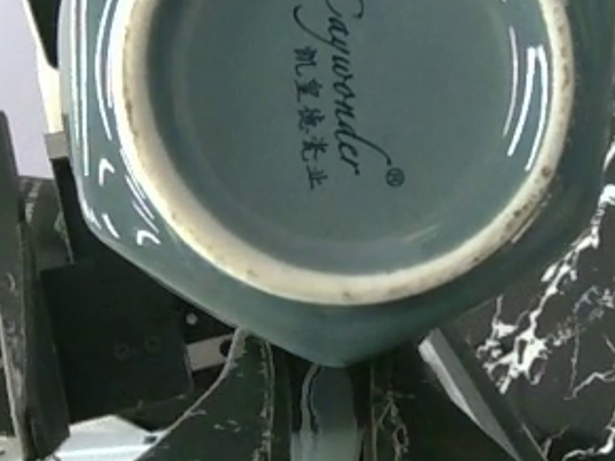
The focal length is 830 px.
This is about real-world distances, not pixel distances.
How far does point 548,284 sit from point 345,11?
0.491 metres

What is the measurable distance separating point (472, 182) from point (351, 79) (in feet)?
0.055

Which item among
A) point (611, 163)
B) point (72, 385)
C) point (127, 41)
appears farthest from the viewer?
point (611, 163)

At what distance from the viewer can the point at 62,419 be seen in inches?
8.91

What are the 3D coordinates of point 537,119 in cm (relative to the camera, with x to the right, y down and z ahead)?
(2.4, -1.1, 8.4)

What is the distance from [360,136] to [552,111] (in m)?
0.020

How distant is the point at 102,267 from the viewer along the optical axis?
272 millimetres

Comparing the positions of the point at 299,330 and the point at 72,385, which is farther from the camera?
the point at 72,385

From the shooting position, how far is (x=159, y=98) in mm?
84

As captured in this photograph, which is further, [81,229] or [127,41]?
[81,229]

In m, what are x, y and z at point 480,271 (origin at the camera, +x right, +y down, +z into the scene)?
(0.019, 0.004, 0.090)

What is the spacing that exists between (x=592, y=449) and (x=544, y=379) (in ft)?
0.209

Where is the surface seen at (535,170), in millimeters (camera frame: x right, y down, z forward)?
(24, -6, 85)

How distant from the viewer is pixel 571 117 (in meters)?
0.084

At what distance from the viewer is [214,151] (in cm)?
8.6

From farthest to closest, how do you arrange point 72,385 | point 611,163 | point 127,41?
point 611,163
point 72,385
point 127,41

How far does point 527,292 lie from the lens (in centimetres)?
56.2

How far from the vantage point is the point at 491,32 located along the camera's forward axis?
83 mm

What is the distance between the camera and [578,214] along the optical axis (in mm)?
89

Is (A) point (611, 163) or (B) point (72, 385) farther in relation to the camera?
(A) point (611, 163)

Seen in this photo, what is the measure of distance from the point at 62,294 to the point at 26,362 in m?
0.061

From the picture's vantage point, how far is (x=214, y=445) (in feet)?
0.283
